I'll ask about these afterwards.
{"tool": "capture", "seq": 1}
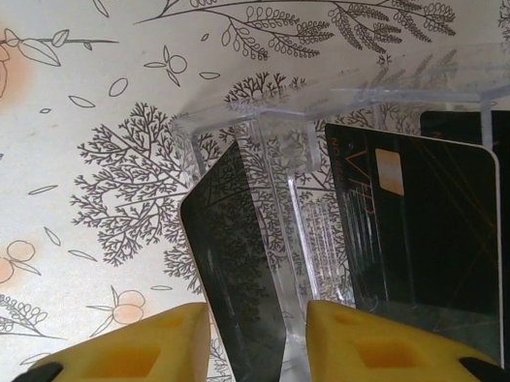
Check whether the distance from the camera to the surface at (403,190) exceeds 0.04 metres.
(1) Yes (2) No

(1)

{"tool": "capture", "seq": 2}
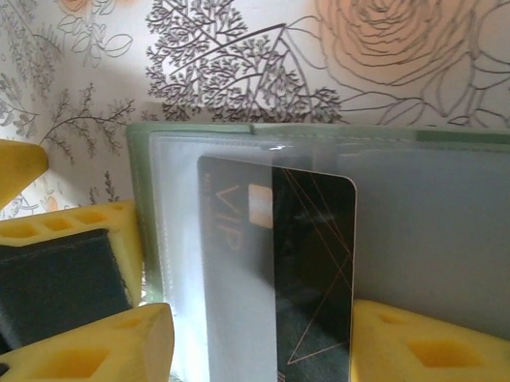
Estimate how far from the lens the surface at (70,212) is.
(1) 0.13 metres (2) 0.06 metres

(1)

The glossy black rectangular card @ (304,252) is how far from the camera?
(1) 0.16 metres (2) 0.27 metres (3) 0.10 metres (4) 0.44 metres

(3)

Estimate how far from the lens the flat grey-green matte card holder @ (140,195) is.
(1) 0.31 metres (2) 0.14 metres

(2)

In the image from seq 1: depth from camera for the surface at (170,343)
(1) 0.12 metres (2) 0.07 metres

(2)

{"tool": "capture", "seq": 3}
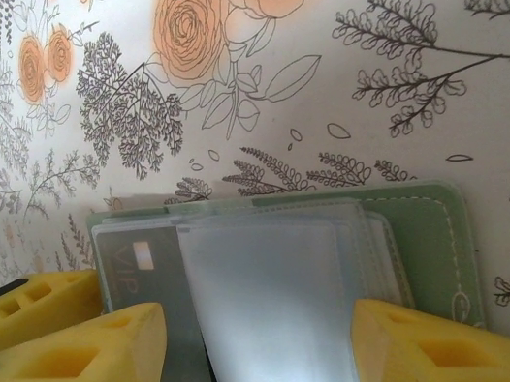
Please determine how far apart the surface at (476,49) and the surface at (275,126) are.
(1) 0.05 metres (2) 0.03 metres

(1)

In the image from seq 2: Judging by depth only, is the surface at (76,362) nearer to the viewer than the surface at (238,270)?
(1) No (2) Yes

(2)

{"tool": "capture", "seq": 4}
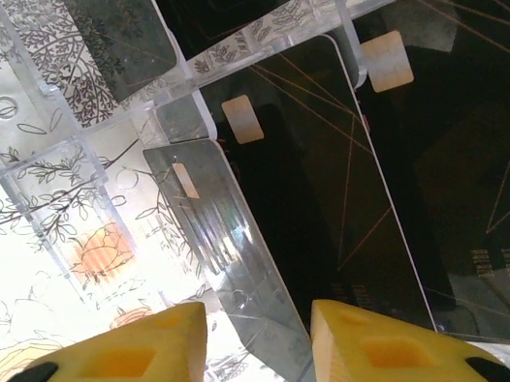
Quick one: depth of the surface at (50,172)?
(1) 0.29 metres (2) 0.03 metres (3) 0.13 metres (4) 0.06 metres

(3)

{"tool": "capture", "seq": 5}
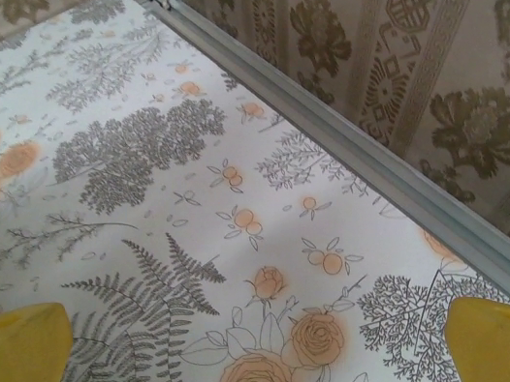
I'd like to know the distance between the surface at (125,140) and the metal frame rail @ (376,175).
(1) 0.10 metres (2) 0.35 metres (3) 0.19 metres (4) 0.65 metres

(3)

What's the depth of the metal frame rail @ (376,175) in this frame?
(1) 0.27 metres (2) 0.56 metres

(1)

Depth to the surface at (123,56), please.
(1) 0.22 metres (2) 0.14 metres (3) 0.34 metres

(3)

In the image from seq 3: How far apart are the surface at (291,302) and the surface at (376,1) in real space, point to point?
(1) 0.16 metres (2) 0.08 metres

(2)

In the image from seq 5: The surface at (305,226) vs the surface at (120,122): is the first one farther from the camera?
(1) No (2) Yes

(1)

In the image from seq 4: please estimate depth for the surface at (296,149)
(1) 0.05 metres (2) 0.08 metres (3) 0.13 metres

(2)

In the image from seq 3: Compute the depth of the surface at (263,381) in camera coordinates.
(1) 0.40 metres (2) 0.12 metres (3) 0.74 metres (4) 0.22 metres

(2)

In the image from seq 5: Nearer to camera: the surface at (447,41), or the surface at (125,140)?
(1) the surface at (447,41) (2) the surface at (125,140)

(1)

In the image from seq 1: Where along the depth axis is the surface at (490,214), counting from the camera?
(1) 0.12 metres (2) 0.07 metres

(2)

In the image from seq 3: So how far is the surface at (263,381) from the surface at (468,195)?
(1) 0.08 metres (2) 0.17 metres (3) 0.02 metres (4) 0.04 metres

(1)

